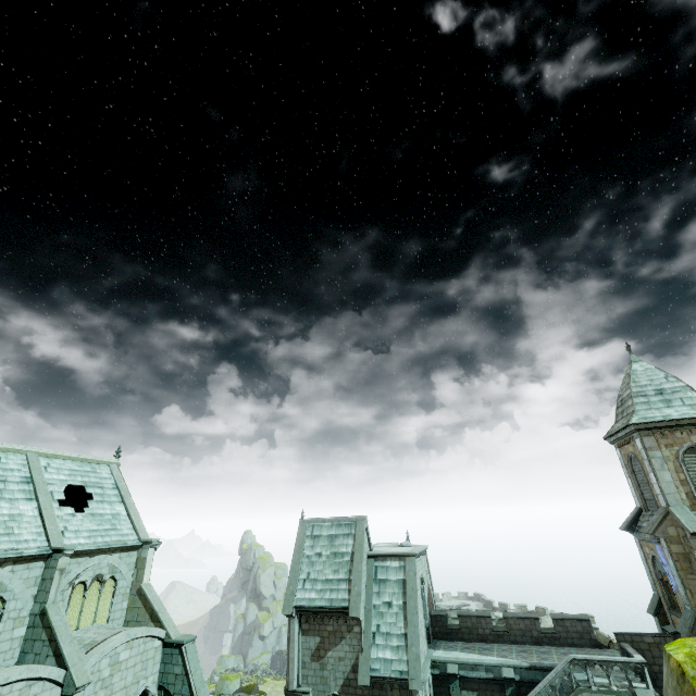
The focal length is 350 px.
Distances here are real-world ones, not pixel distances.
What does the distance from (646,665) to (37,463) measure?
3844 cm

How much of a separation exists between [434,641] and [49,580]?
25117 millimetres

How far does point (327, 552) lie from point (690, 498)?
23.0m

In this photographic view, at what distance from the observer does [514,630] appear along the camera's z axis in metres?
24.8

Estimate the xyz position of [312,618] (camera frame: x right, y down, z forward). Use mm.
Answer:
(-2368, 18104, 23312)

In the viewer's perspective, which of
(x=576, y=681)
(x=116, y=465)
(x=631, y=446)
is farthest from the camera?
(x=116, y=465)

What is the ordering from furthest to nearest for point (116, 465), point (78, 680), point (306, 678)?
point (116, 465) > point (306, 678) > point (78, 680)

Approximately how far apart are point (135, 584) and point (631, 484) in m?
34.7

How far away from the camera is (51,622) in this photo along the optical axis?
16906 mm

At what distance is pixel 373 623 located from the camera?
22688 mm

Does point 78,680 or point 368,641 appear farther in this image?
point 368,641

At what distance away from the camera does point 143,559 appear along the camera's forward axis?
913 inches

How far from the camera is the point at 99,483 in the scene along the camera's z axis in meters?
25.2

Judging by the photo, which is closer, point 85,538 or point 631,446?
point 85,538

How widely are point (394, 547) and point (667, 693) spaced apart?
90.7ft

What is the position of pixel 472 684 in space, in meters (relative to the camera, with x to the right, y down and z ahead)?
(7.78, 21.04, 21.75)

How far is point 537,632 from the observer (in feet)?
79.9

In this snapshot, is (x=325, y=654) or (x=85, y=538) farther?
(x=325, y=654)

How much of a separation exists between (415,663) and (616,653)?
13366mm

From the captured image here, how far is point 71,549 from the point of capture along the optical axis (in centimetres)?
1880

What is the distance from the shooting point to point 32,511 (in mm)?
19828

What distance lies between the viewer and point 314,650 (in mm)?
22516

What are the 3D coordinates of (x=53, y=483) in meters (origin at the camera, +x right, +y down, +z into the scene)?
(-18.87, 8.69, 22.33)
